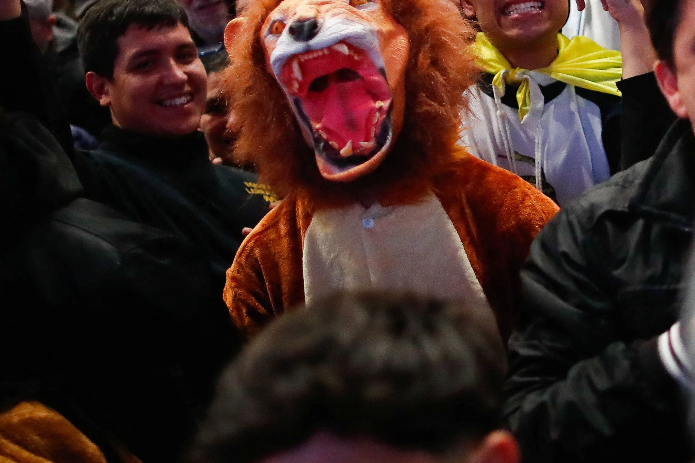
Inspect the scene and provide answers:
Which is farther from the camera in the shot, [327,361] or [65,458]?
[65,458]

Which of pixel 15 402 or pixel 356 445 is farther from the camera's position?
pixel 15 402

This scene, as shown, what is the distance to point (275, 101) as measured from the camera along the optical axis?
78.7 inches

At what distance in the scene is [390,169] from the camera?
6.31 ft

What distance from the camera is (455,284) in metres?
1.93

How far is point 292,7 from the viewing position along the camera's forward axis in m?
1.98

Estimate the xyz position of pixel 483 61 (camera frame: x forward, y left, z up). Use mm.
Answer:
(2587, -354, 444)

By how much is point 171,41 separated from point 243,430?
1.80 meters

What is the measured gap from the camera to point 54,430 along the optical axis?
1809 millimetres

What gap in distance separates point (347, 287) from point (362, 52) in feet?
1.48

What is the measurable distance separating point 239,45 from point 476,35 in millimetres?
586

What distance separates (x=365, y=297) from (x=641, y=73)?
48.3 inches

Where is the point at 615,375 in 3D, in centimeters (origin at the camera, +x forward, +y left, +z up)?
(145, -39, -21)

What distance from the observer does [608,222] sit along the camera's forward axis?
5.46 ft

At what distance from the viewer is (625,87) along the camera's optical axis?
7.00 feet

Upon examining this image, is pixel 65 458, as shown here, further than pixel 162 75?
No

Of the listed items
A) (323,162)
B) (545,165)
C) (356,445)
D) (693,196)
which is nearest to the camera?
(356,445)

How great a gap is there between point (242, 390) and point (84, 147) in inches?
89.0

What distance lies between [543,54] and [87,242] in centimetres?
123

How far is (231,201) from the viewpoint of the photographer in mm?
2633

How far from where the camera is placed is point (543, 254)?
173 centimetres

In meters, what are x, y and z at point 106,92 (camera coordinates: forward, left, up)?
(2.78, 0.62, 0.37)

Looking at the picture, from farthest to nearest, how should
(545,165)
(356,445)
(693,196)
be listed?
(545,165)
(693,196)
(356,445)
